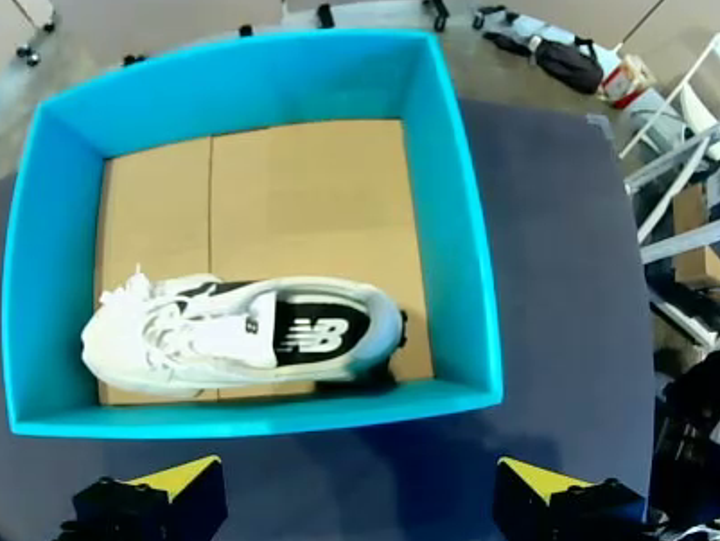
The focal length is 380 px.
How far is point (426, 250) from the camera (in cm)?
34.8
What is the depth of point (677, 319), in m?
1.163
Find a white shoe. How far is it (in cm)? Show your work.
Pixel: (237, 337)
Edges: (241, 387), (244, 281)
Apparent size = sqrt((244 - 241)^2 + (387 - 281)^2) = 106 px
Actual size: about 7.6 cm
Depth = focal length * actual size / apparent size = 380 * 7.6 / 106 = 27.2 cm
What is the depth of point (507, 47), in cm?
127.9
